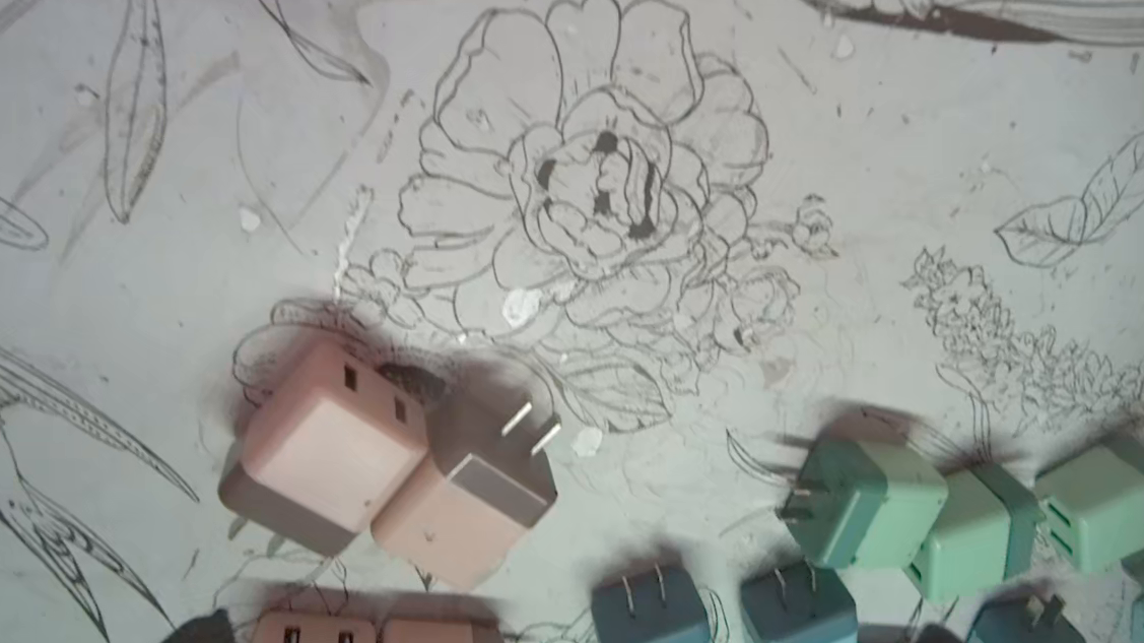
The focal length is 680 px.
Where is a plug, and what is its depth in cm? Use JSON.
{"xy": [476, 497], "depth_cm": 20.3}
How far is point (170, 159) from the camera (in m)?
0.174
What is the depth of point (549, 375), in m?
0.225
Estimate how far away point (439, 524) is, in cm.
20.5
